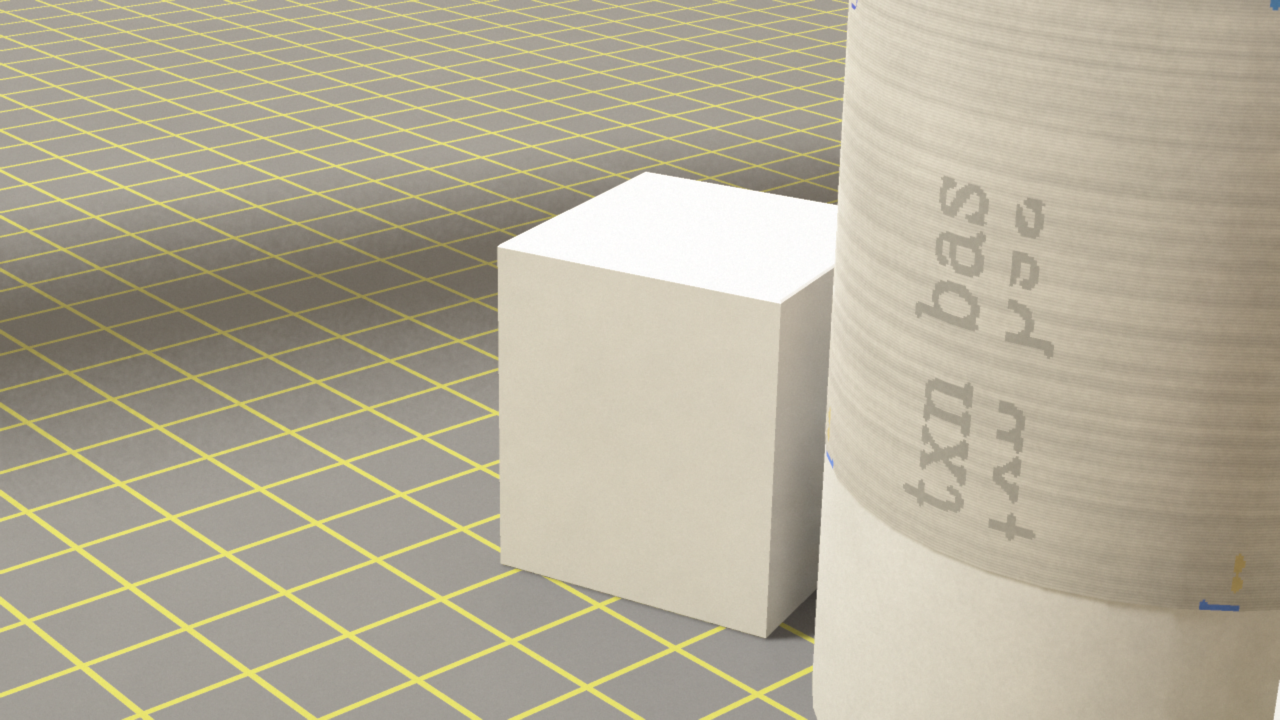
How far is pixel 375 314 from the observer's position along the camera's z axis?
44.4cm

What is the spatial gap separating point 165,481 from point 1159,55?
208 millimetres

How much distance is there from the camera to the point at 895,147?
0.813 ft

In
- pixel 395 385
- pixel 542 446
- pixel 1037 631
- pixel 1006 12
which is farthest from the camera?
pixel 395 385

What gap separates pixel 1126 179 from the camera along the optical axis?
8.92 inches

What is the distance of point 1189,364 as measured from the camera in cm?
23.2

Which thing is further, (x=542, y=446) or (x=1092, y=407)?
(x=542, y=446)

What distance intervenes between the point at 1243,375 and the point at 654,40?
47.9cm

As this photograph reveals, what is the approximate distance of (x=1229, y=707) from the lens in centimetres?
24.8

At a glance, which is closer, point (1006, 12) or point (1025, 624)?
point (1006, 12)

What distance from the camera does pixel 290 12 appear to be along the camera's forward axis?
72.5 centimetres

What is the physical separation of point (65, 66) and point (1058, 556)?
47.7cm

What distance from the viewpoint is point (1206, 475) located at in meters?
0.236

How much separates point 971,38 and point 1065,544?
61 mm

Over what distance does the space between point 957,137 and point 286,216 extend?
29.7cm

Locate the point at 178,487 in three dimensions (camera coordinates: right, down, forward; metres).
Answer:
(-0.081, 0.022, 0.362)

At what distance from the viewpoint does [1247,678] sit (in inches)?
9.70

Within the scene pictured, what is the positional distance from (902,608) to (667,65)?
1.370 feet

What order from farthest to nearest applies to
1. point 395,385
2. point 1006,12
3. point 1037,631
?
point 395,385
point 1037,631
point 1006,12

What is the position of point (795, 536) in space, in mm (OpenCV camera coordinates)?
(24, 27, 318)

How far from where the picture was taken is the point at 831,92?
2.073 ft

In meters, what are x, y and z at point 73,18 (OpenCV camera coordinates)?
(-0.196, -0.118, 0.710)
